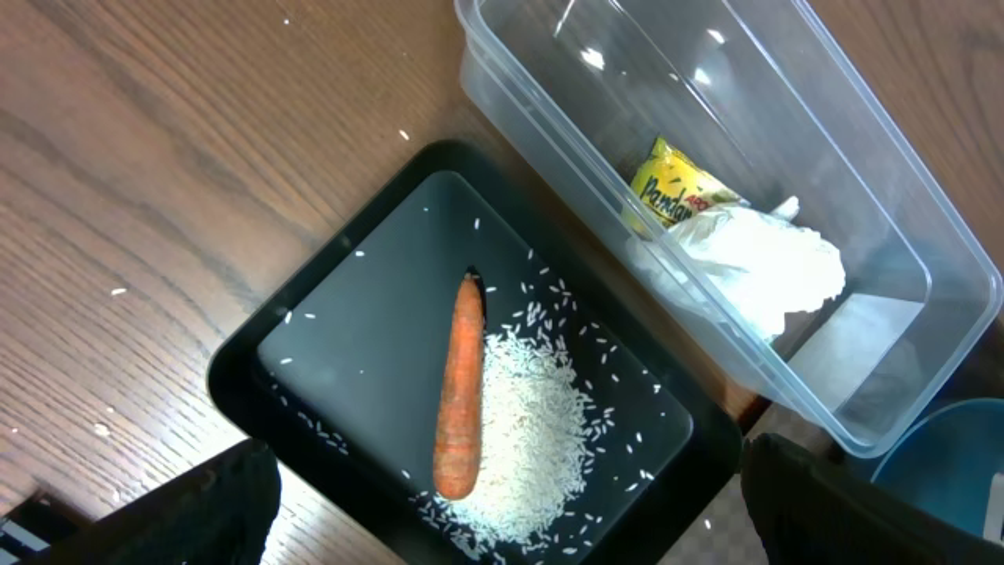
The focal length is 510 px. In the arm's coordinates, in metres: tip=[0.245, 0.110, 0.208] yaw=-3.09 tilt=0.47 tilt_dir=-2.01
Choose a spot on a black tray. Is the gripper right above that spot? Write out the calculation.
Black tray: pixel (325, 379)
Going straight down, the gripper lands at: (419, 321)
Error right in the image ≈ -0.054 m
Error up in the image ≈ -0.033 m
Image right, in the arm's axes = (cos(yaw), sin(yaw)) = (cos(-3.09), sin(-3.09)) = (-0.999, -0.052)
Image up, in the arm's axes = (-sin(yaw), cos(yaw)) = (0.052, -0.999)
Move = error right * image right + error up * image up = -0.054 * (-0.999, -0.052) + (-0.033) * (0.052, -0.999) = (0.052, 0.036) m
New position = tip + move = (0.245, 0.110) + (0.052, 0.036) = (0.297, 0.146) m
Distance to move = sqrt(0.052^2 + 0.036^2) = 0.063 m
Lined up (within 0.02 m)? 0.063 >= 0.02, so no
